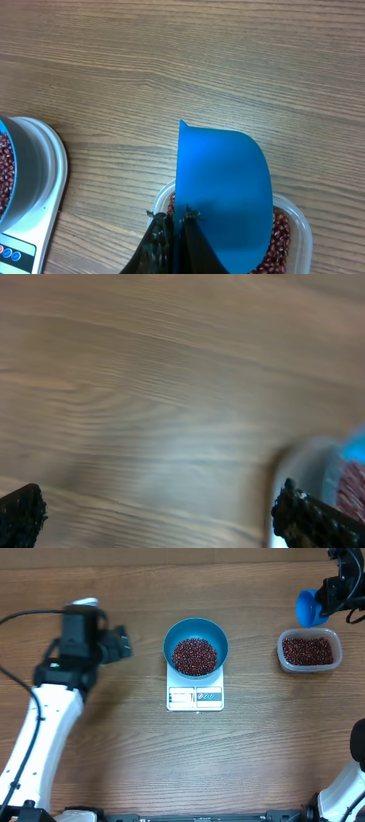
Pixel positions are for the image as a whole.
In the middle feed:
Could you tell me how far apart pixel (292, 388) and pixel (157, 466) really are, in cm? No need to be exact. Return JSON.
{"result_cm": 21}

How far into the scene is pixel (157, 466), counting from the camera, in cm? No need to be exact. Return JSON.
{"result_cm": 29}

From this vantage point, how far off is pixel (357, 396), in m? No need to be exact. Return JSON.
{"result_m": 0.37}

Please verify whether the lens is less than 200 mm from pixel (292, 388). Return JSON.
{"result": false}

